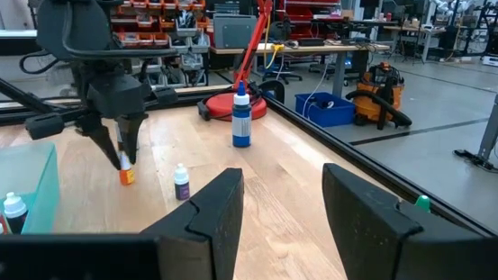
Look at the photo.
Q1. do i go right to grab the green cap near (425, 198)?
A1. yes

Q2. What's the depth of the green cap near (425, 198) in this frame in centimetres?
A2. 20.2 cm

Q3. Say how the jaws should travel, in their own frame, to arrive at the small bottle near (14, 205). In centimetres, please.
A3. left 26.7 cm; down 13.3 cm; forward 16.1 cm

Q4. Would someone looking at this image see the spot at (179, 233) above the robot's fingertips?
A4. no

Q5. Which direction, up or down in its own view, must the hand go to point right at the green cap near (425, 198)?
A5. down

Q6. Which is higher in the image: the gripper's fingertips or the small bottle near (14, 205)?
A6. the gripper's fingertips

